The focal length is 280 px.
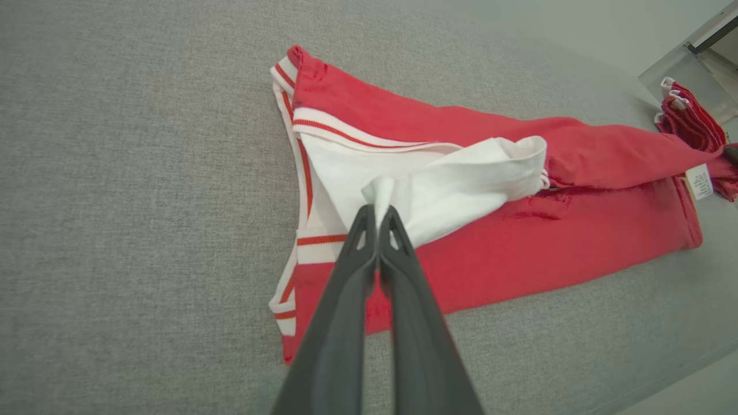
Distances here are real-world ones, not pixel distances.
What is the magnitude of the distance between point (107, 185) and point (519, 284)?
0.254 meters

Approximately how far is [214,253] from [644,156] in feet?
1.129

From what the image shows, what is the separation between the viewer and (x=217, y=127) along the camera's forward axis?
170mm

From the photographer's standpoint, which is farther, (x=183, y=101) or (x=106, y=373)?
(x=183, y=101)

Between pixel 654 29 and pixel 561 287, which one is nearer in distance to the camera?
pixel 561 287

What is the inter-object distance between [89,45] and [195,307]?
18.1cm

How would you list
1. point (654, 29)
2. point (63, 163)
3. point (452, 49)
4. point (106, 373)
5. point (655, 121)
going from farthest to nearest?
point (654, 29) > point (655, 121) > point (452, 49) > point (63, 163) > point (106, 373)

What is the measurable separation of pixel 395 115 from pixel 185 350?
0.625ft

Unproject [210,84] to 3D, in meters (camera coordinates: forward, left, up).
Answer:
(0.182, 0.103, 0.074)

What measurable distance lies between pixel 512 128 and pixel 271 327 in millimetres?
240

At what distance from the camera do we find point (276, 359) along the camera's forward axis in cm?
13.6

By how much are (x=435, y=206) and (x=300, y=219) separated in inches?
2.97

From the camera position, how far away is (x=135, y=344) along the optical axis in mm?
120

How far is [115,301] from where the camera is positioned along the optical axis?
0.122 m

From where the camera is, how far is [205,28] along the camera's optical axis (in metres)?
0.204

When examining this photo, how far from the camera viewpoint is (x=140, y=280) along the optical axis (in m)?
0.128

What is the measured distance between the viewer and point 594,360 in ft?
0.657

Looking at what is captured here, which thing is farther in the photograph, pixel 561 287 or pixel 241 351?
pixel 561 287

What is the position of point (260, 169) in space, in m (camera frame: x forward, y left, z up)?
(0.167, 0.064, 0.017)

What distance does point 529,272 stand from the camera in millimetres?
200

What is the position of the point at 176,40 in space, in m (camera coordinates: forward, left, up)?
(0.190, 0.133, 0.109)

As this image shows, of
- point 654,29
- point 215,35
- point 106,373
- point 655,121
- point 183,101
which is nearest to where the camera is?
point 106,373

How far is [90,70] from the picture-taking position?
0.529ft
